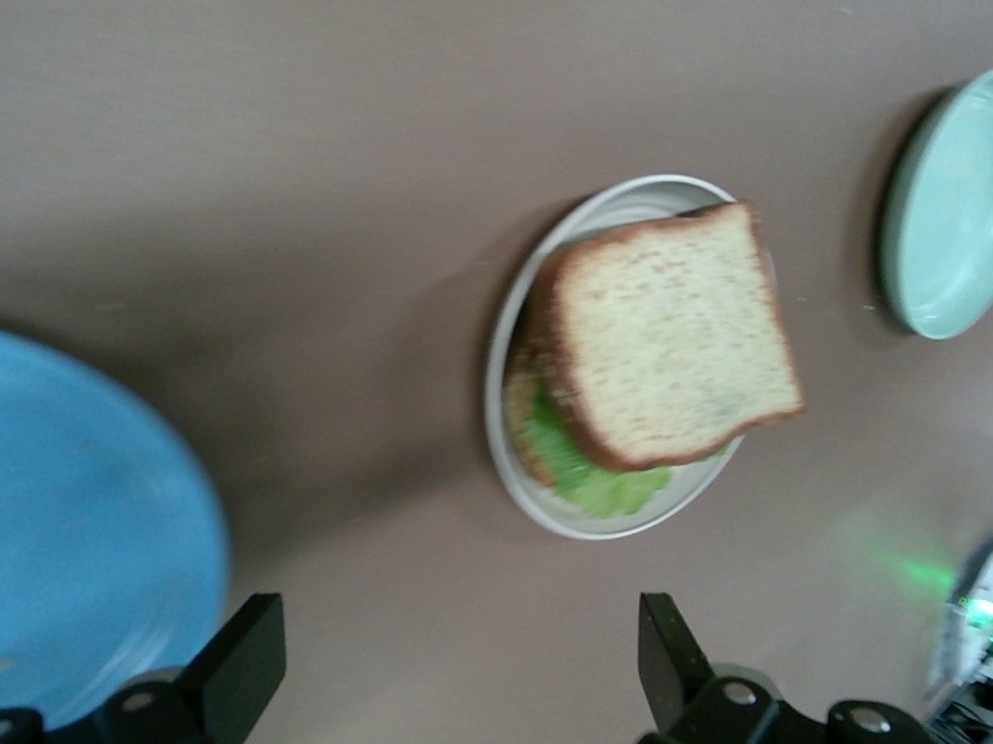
The horizontal and vertical correction to target the blue plate @ (78, 526) is 14.7 cm left and 0.2 cm up.
The planar move that aligns the end effector with the top toast @ (669, 334) is 8.5 cm right and 7.3 cm up.
Measured sideways from the fingers, the position of the lettuce @ (607, 485) is 6.6 cm right.
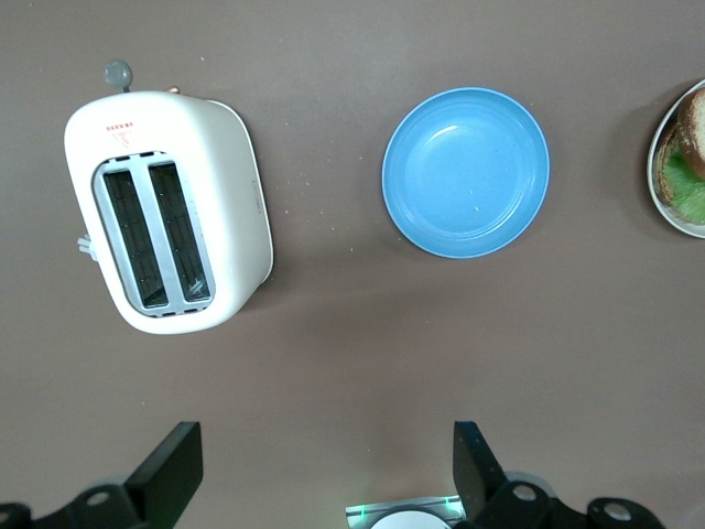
The horizontal and vertical correction to target the toaster @ (165, 209) is 16.7 cm left and 9.7 cm up.
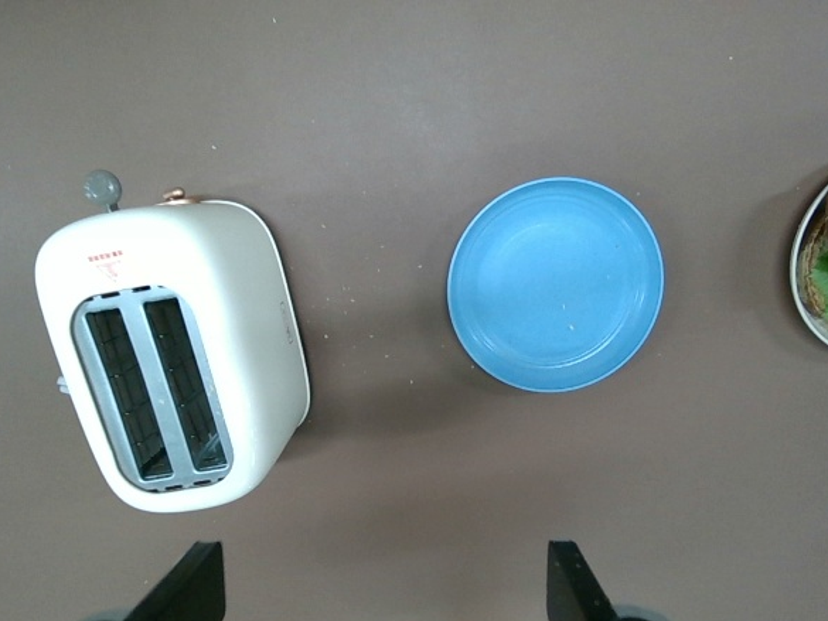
The horizontal and vertical correction to target the blue plate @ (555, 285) is 13.6 cm right and 8.8 cm up.
